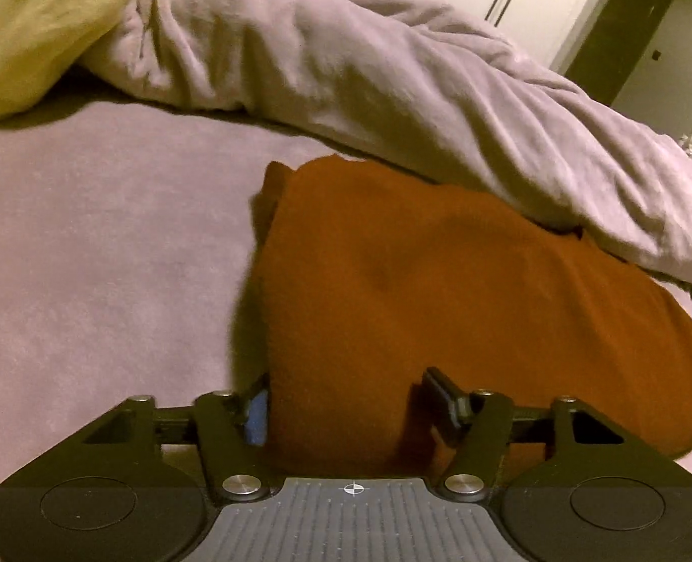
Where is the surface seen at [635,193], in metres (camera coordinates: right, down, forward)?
(0.386, -0.119, 0.385)

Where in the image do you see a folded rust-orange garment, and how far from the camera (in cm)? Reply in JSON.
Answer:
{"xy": [452, 304], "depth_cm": 19.5}

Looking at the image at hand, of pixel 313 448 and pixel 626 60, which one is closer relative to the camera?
pixel 313 448

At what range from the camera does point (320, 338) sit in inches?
5.45

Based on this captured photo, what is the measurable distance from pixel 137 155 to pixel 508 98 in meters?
0.358

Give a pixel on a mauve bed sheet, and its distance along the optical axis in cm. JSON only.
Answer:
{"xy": [74, 279], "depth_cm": 16.4}

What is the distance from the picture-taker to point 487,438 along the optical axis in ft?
0.250

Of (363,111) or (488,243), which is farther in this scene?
(363,111)

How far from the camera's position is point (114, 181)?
0.717 feet

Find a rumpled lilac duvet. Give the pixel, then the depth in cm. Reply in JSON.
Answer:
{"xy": [402, 92], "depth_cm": 30.8}

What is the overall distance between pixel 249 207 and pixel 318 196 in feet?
0.244

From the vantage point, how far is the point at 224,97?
305mm

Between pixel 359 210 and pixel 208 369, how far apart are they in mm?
116

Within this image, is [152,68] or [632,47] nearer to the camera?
[152,68]

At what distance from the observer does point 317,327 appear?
0.462 feet

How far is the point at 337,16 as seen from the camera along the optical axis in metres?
0.291

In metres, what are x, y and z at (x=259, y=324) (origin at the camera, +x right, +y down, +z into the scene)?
(-0.044, 0.022, 0.191)

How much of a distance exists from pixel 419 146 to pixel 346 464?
0.957 feet

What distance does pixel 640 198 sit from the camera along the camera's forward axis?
0.387 metres

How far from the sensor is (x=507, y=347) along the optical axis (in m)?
0.184

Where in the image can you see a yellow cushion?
[9, 27]
